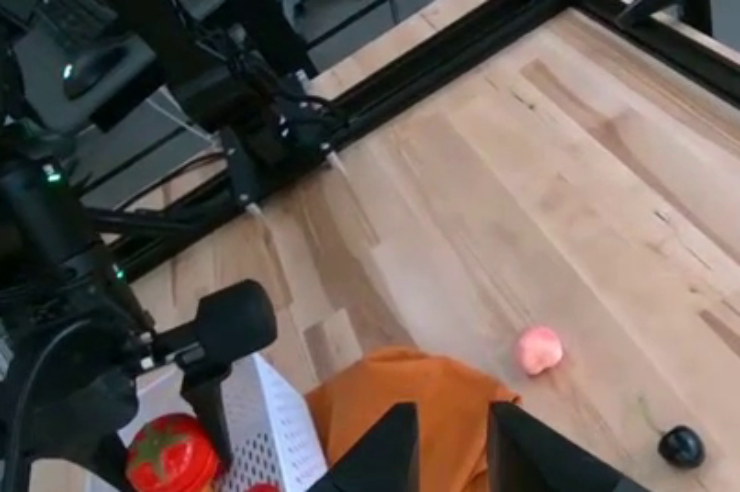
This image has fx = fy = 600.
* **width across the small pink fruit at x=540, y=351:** 32 millimetres
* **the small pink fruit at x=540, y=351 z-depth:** 409 millimetres
